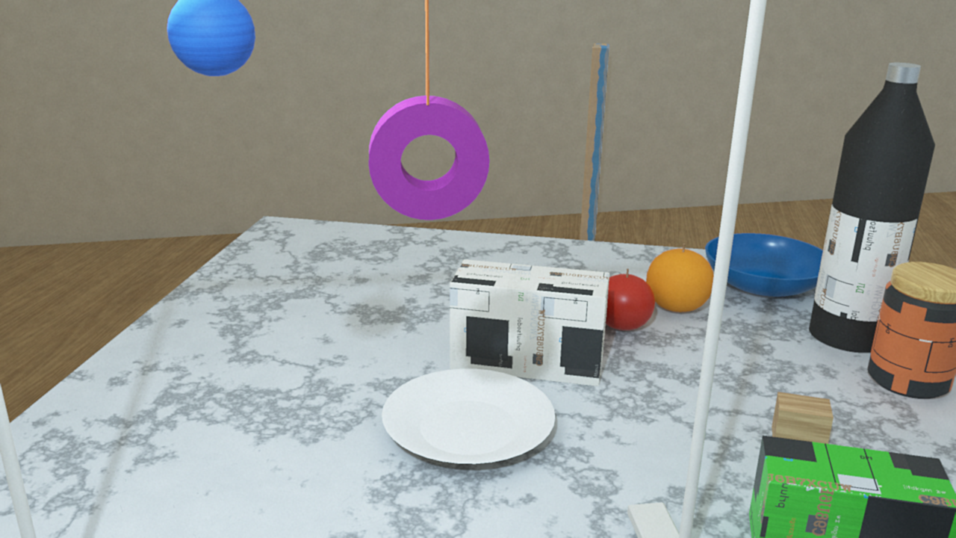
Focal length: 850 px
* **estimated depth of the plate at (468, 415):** 81.7 cm
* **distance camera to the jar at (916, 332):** 83.7 cm
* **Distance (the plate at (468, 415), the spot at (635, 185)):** 343.0 cm
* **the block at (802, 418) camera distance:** 76.8 cm
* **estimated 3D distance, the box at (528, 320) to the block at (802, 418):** 27.3 cm
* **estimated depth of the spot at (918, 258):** 363.9 cm
